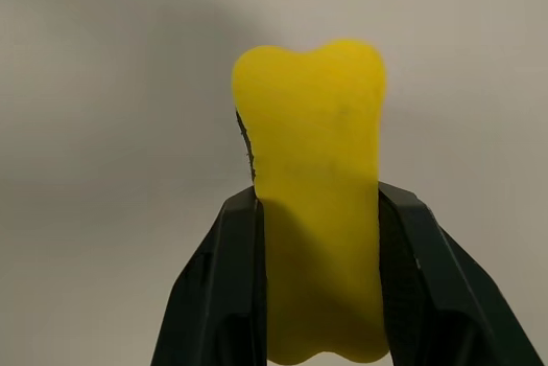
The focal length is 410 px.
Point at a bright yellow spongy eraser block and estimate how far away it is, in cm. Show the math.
Pixel: (309, 107)
Opposite edges: (308, 52), (316, 352)
Size in the image = √((316 − 308)² + (352 − 52)²) = 300 px
True size ≈ 6.6 cm
Depth = focal length × true size ÷ size in the image = 410 × 6.6 ÷ 300 = 9.0 cm
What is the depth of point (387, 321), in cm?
8.4
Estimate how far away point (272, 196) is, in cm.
8.6
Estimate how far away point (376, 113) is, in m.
0.09
